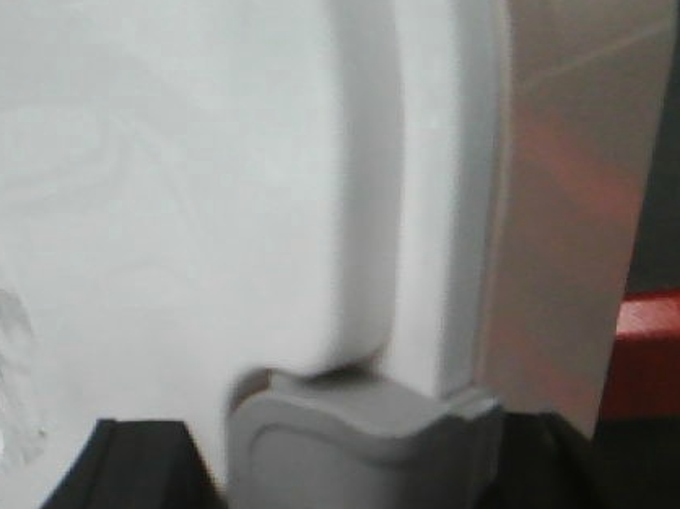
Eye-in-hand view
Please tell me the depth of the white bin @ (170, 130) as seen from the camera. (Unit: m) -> Maybe 0.100 metres.
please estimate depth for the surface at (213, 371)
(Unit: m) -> It's 0.111 metres away.
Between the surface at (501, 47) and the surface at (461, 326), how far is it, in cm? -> It's about 3.1 centimetres.
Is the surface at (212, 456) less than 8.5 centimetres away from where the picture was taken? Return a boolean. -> false
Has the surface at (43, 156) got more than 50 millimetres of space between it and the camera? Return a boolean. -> true
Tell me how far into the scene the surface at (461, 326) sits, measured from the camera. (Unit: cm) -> Roughly 9.3 centimetres from the viewpoint.
